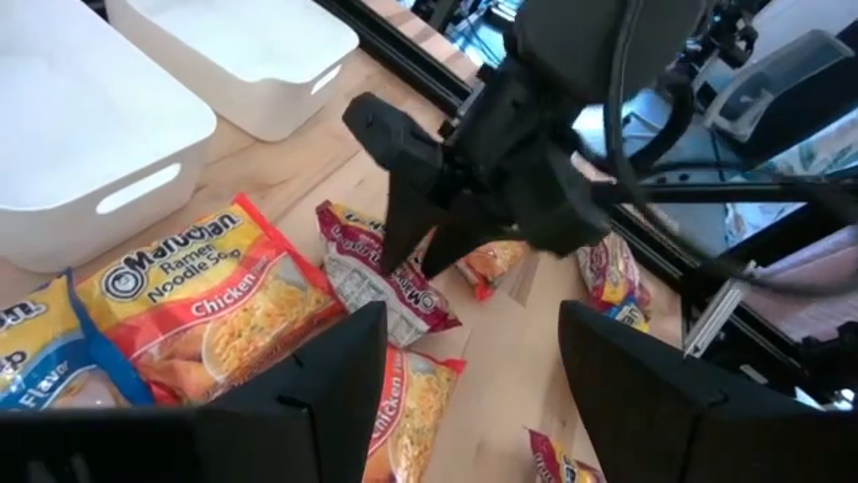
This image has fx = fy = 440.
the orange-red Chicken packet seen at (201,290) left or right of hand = Left.
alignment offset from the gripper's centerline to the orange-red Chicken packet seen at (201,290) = Left: 16.0 cm, down: 6.7 cm.
